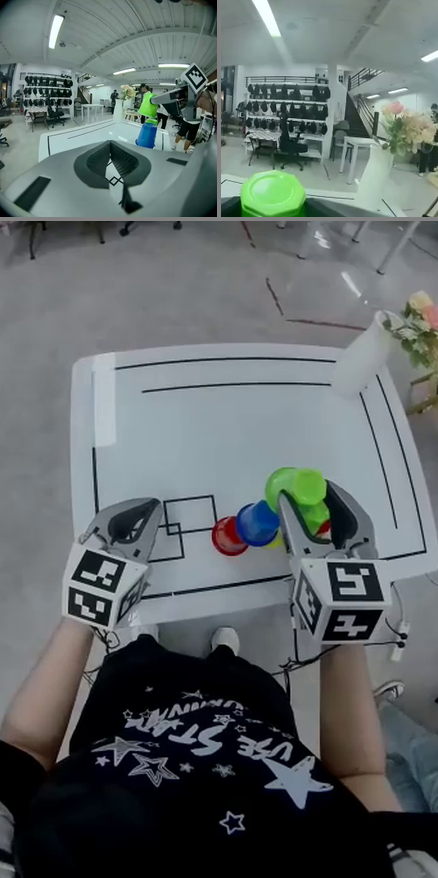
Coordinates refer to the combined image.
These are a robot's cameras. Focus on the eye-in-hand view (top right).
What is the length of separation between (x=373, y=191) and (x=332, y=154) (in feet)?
11.16

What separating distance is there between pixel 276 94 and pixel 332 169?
2.17 m

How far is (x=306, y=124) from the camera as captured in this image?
3083mm

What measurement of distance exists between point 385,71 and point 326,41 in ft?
6.26

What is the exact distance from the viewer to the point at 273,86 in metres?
2.96

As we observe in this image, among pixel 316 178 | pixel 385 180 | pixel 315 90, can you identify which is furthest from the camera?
pixel 315 90

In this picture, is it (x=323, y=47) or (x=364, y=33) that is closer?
(x=364, y=33)

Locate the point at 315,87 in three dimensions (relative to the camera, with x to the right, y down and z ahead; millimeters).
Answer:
(-318, -476, 3132)

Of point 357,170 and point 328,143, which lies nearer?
point 357,170

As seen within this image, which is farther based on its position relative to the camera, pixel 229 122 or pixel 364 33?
pixel 229 122

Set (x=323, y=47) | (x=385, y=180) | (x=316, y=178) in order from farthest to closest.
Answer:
(x=323, y=47) → (x=316, y=178) → (x=385, y=180)

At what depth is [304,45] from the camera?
11.192ft

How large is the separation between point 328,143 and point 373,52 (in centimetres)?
269.2

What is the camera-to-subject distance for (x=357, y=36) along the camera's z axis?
296.6cm

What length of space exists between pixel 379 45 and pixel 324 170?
123.57 inches

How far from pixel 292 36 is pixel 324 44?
836 mm

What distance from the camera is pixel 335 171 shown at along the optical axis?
2.73 meters

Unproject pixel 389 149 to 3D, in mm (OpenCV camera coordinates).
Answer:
(186, 116, 405)

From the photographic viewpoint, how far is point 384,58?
3948 mm

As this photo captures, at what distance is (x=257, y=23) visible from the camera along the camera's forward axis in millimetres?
2216

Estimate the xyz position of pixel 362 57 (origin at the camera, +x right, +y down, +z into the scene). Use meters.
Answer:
(0.964, -1.426, 3.933)

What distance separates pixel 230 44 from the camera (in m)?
2.69

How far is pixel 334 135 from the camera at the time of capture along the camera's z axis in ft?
12.45
